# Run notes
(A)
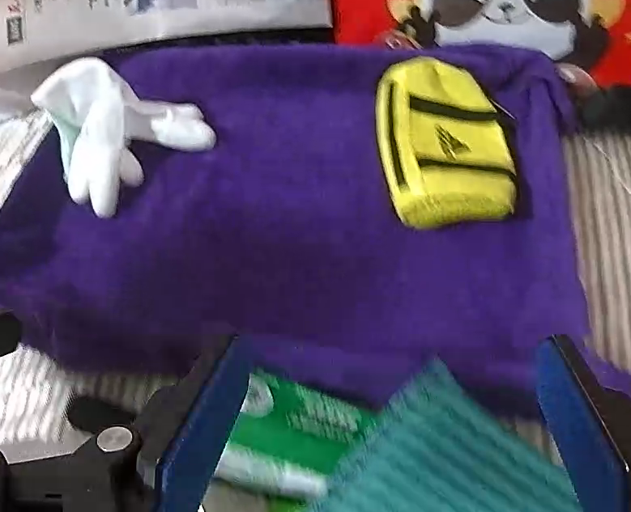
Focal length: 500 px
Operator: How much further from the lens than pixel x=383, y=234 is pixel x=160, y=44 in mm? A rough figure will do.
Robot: Roughly 77 mm farther from the camera.
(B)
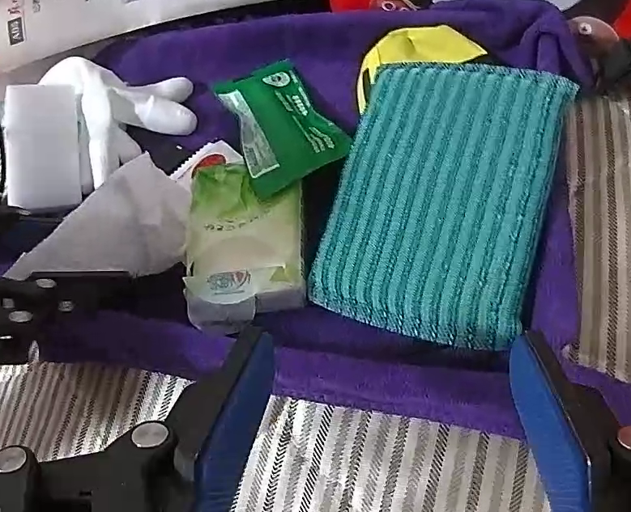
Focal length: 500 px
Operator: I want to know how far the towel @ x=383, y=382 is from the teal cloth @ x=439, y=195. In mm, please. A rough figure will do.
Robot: 72 mm or so.
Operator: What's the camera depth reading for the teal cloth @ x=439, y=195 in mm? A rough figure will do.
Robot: Around 181 mm.
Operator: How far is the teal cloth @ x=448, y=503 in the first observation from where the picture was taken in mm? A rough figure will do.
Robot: The teal cloth @ x=448, y=503 in the first observation sits about 158 mm away.
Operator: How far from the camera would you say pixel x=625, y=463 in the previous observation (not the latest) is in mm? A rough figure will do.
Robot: Roughly 65 mm from the viewpoint.
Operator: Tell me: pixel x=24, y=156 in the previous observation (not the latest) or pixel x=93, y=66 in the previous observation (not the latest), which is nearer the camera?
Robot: Pixel x=93, y=66 in the previous observation (not the latest), it seems.
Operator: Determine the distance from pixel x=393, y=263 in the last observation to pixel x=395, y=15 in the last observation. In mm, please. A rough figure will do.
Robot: It comes to 161 mm.
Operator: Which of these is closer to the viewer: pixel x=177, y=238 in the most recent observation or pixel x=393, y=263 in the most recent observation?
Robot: Pixel x=393, y=263 in the most recent observation is nearer the lens.
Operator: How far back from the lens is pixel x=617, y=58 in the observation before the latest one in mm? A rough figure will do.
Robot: It's about 261 mm away.
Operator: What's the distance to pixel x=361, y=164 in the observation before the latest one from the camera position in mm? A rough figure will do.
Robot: I'd estimate 289 mm.
